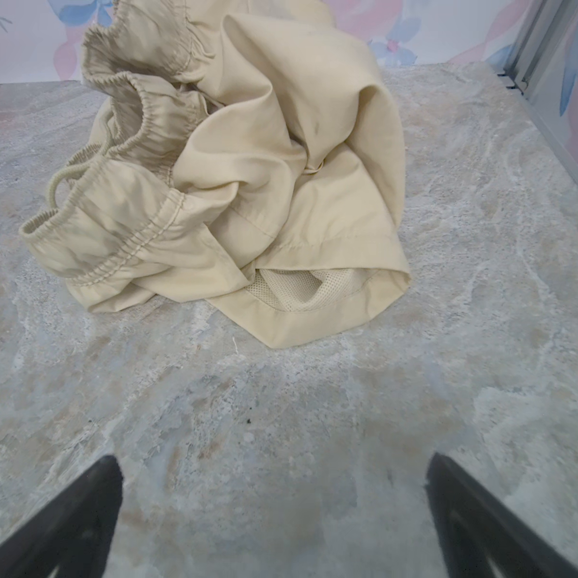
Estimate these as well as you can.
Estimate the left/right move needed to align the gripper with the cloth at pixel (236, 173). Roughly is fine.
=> Left: 2 centimeters.
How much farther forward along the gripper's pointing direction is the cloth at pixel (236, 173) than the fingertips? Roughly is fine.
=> 13 centimeters.
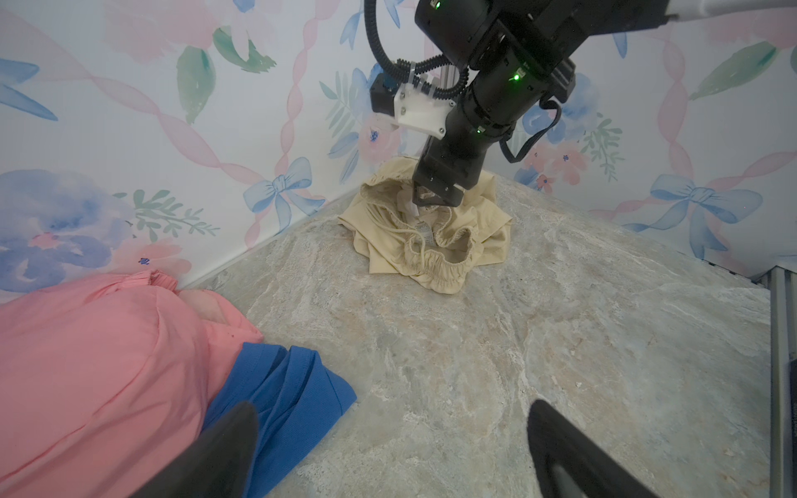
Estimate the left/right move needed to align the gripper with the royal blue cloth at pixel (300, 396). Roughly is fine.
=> Left: 10 centimeters.
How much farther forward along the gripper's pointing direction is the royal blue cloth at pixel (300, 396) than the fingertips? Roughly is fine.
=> 16 centimeters.
